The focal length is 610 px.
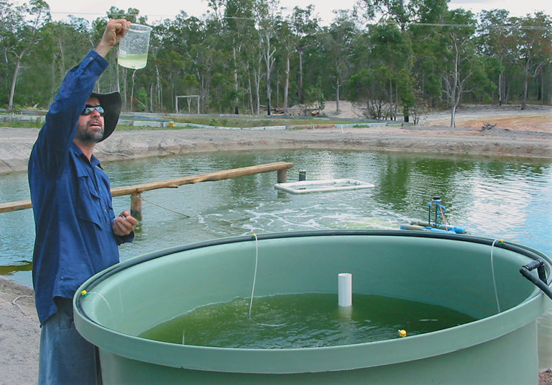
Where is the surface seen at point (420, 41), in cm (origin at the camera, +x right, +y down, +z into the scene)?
(1034, -1078, 4331)

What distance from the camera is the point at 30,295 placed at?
18.6 feet

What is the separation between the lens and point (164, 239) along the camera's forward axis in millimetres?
8734

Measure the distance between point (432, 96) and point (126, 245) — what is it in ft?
130

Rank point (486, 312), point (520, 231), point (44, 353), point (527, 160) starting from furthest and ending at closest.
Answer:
point (527, 160) > point (520, 231) > point (486, 312) > point (44, 353)

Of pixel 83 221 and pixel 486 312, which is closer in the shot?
pixel 83 221

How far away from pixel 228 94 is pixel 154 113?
6.27 m

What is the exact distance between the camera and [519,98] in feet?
164

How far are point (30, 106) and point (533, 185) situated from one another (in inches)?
1796

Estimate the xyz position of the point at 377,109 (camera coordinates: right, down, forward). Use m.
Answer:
(6.92, -5.67, 41.28)

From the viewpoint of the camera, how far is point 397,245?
316 centimetres

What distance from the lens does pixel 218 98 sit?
2101 inches

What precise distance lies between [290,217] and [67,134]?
311 inches

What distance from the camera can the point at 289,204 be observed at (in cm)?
1121

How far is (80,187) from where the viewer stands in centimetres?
239

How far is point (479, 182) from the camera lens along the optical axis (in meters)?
14.1

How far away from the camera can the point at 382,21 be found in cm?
4109

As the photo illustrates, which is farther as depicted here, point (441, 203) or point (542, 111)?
point (542, 111)

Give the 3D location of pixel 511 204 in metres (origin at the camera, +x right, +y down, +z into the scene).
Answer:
(4.34, 0.21, 11.18)

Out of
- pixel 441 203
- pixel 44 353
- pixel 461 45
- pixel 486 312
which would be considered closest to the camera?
pixel 44 353

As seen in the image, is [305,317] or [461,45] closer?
[305,317]

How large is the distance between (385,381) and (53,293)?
125 centimetres

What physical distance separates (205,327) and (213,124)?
3266cm
